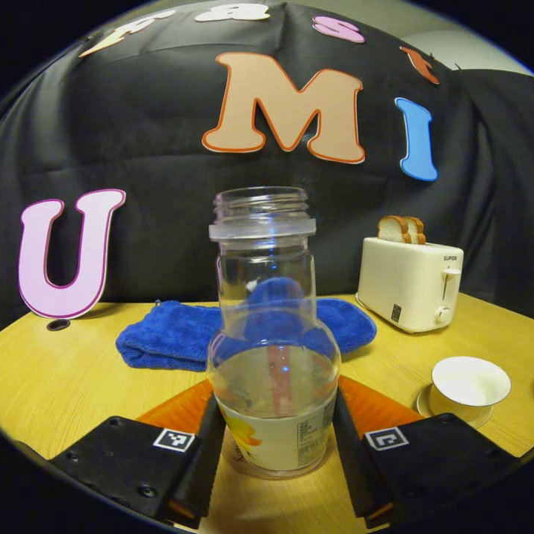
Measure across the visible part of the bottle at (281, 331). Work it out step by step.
Real size ≈ 4.6 cm
Edge pixels: (219, 331), (329, 331)
Size in pixels = 329 − 219 = 110 px
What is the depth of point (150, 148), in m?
0.355
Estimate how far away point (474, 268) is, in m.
0.617
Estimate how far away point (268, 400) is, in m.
0.079
